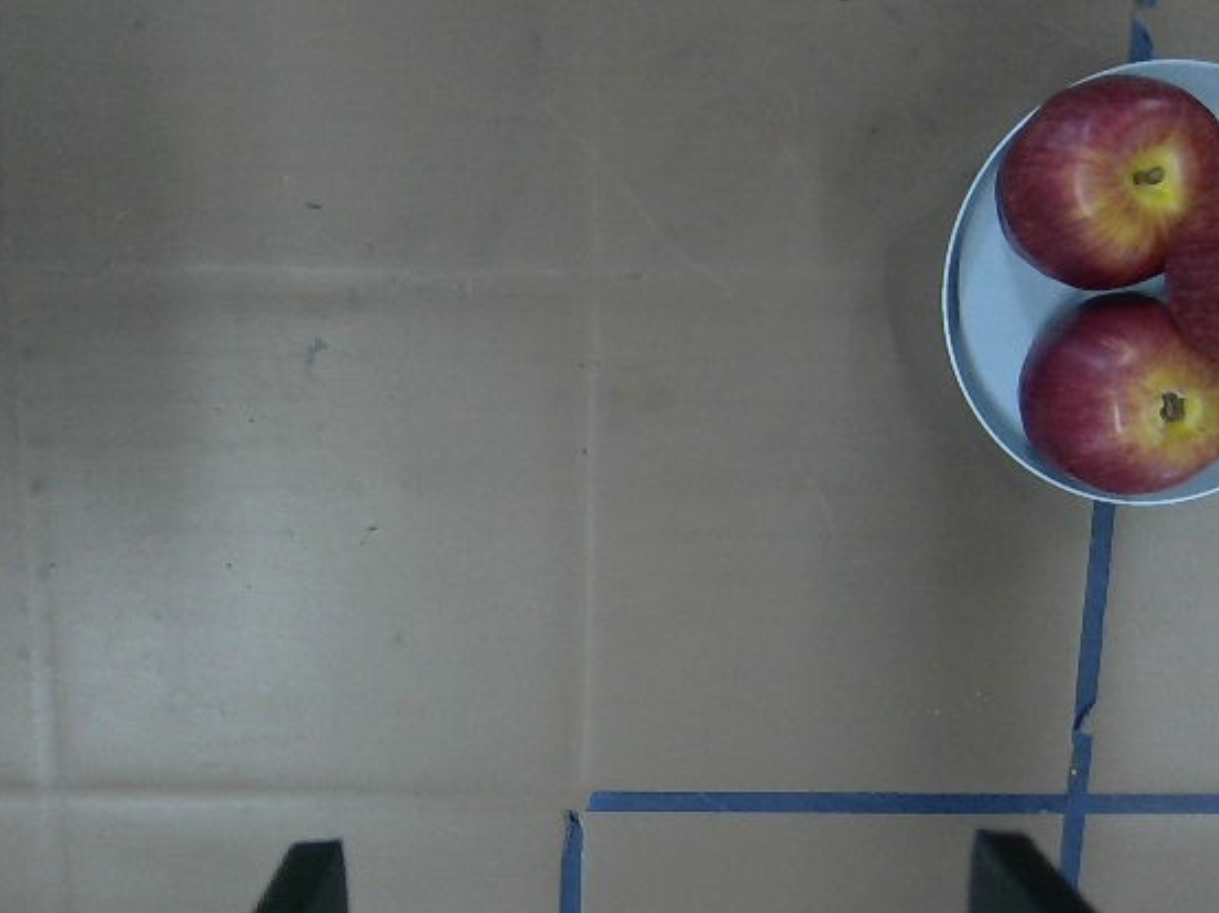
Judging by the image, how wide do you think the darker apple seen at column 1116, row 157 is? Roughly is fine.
around 66 millimetres

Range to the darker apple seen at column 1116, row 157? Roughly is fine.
around 366 millimetres

